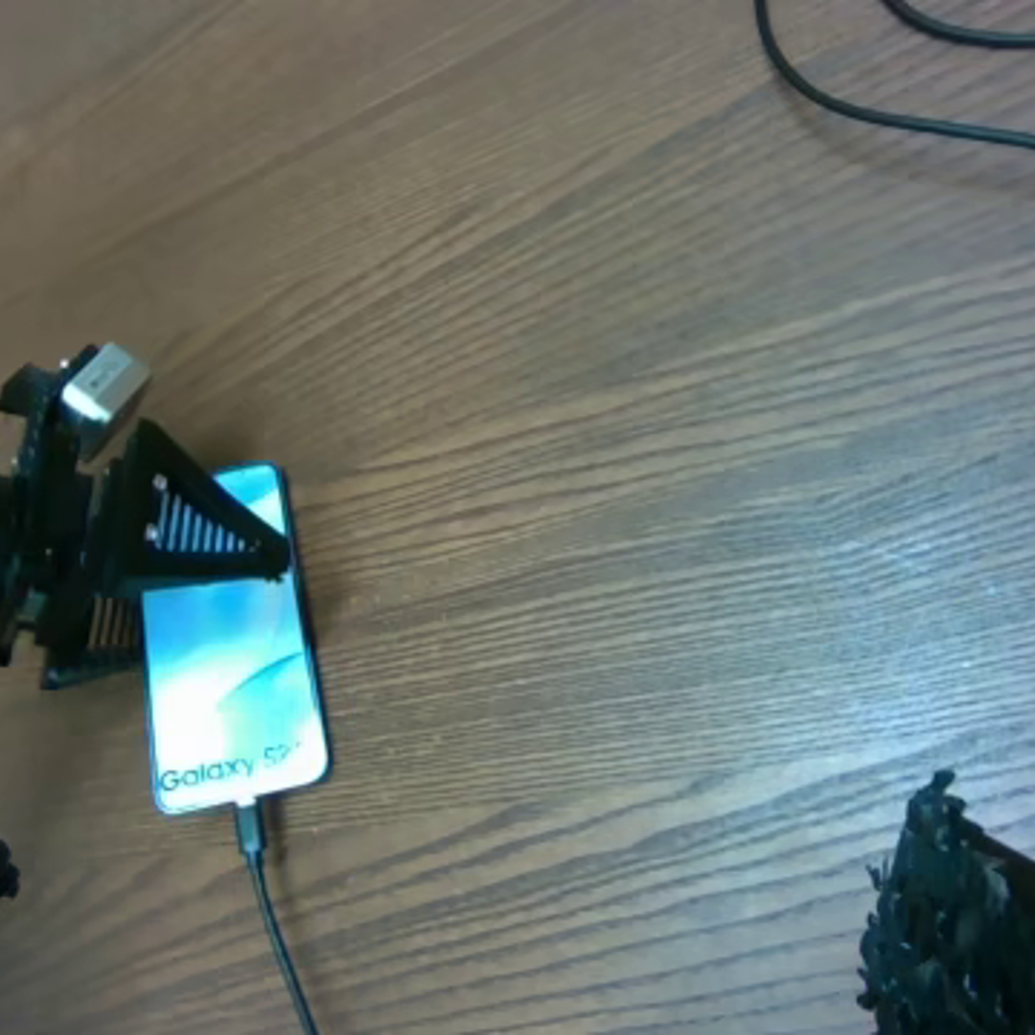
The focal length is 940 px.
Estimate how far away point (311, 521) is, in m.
0.450
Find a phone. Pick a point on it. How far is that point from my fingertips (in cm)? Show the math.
Where the fingertips would meet: pixel (438, 855), depth: about 9.5 cm
Phone: pixel (228, 636), depth: about 41.9 cm
Ahead = object depth - fingertip depth = 41.9 - 9.5 = 32.4 cm
Right of the fingertips: about -9.5 cm
Down from the fingertips: about 2.1 cm
Distance = sqrt(ahead^2 + right^2 + down^2) = sqrt(32.4^2 + (-9.5)^2 + 2.1^2) = 33.8 cm
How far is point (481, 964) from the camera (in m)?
0.350
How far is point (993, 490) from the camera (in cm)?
31.6
